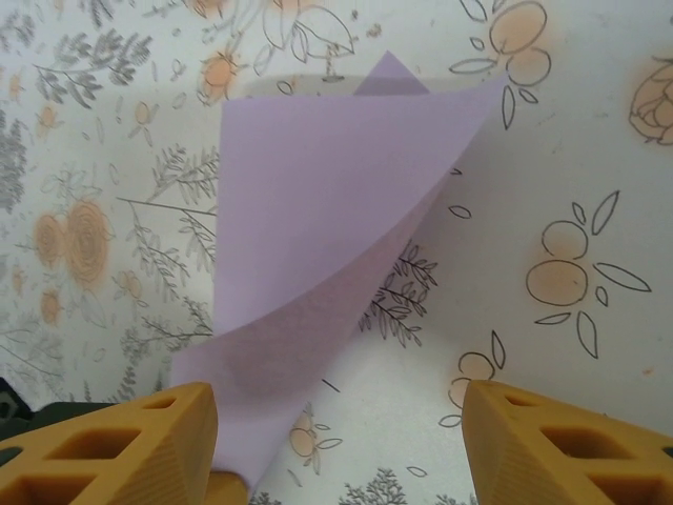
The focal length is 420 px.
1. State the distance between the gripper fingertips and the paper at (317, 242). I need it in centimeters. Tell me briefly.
5.3 centimeters, roughly.
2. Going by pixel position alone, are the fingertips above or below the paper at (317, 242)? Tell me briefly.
In the photo, the fingertips are below the paper at (317, 242).
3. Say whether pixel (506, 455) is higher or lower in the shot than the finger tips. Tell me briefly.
In the shot, pixel (506, 455) appears lower than the finger tips.
